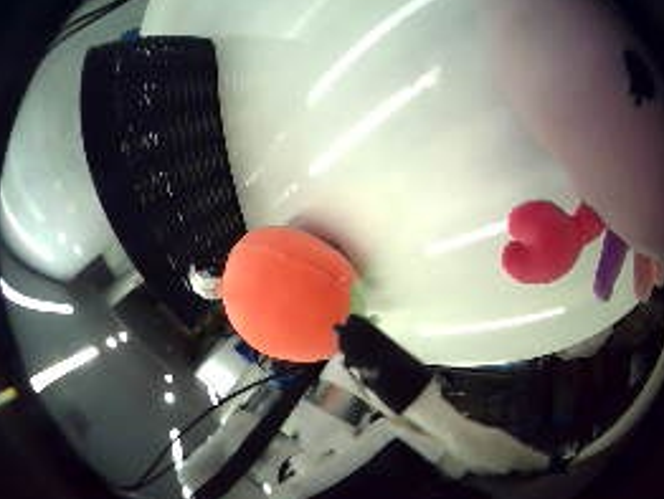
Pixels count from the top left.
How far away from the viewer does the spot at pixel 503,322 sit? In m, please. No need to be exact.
around 0.12 m

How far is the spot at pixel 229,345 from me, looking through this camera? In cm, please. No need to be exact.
around 535 cm

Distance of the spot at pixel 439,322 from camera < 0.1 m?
no

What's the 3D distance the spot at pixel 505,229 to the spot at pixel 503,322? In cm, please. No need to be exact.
around 9 cm

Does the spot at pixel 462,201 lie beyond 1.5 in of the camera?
yes

